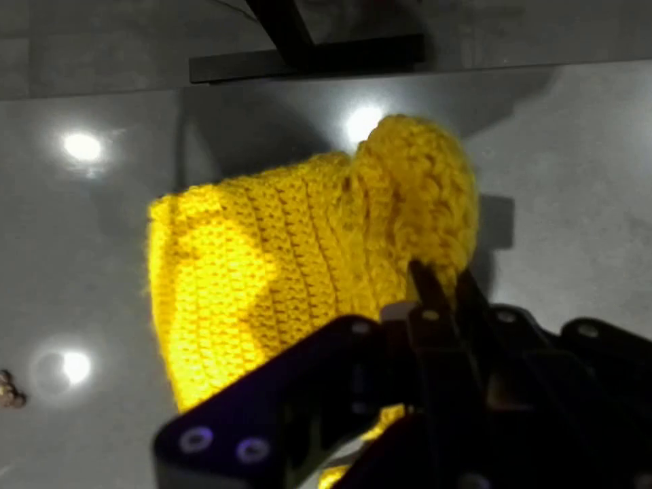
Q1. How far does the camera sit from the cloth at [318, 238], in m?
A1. Estimated at 0.230 meters.

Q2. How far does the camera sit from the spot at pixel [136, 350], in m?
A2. Estimated at 0.363 meters.

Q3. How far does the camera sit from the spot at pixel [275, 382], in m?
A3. Estimated at 0.100 meters.

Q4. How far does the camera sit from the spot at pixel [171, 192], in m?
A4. Estimated at 0.361 meters.

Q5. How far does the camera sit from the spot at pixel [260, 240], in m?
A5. Estimated at 0.232 meters.

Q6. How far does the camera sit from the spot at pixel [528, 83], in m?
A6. Estimated at 0.318 meters.

